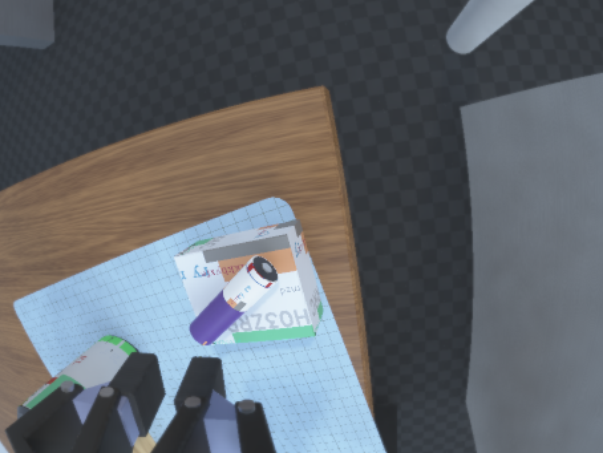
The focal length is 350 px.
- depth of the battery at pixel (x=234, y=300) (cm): 18
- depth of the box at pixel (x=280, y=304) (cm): 20
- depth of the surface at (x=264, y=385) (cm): 26
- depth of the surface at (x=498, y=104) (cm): 58
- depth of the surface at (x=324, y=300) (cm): 23
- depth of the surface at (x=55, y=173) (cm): 25
